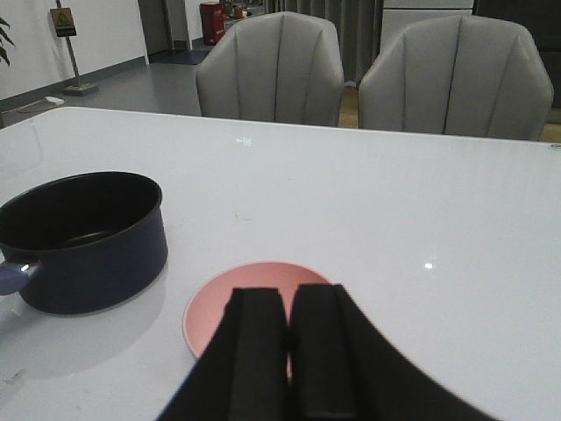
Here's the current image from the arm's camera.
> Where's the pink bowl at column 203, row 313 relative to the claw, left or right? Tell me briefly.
Going by the photo, left.
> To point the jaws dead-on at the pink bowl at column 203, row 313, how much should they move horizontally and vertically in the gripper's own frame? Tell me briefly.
Shift 2.7 inches left and 5.9 inches down.
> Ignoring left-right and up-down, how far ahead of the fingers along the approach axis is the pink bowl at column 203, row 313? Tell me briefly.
8.5 inches forward.
